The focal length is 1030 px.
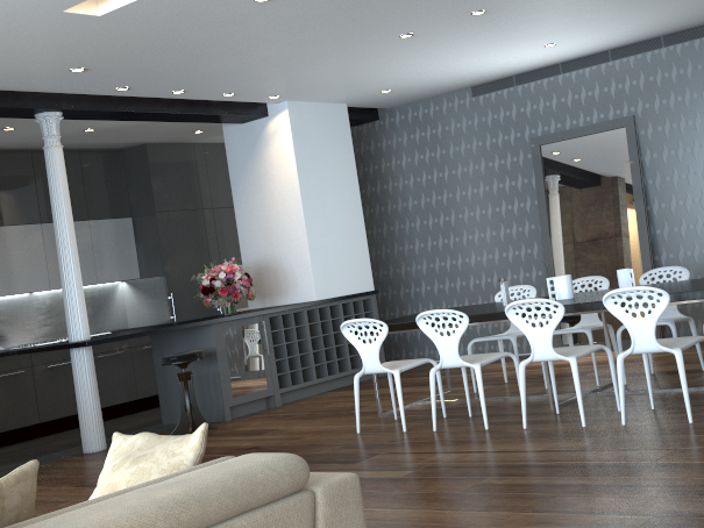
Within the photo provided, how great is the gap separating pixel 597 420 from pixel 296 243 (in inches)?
190

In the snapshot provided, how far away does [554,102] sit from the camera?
417 inches

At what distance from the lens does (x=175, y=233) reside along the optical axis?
1220 centimetres

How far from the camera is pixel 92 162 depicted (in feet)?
39.3

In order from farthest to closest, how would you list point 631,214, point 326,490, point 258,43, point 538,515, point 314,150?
1. point 314,150
2. point 631,214
3. point 258,43
4. point 538,515
5. point 326,490

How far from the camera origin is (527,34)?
8865 millimetres

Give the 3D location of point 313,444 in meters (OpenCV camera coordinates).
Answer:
(-0.27, 1.28, 7.41)

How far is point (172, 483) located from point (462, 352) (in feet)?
29.8

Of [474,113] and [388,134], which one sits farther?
[388,134]

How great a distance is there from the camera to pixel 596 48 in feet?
32.7

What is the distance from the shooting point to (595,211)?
1029 cm

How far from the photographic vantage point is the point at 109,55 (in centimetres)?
765

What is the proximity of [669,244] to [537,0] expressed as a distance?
3.34 m

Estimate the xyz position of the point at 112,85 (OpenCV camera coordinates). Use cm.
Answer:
(-198, -149, 870)

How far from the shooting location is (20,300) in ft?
37.8

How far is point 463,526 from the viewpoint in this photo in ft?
14.8

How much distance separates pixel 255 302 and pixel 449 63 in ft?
10.9

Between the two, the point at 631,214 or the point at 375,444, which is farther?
the point at 631,214

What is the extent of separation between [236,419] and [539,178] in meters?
3.95

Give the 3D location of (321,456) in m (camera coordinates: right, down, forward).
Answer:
(-0.19, 1.26, 6.87)

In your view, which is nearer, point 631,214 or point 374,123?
point 631,214

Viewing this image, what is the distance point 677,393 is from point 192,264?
6.79 meters

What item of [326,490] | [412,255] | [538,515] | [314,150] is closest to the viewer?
[326,490]
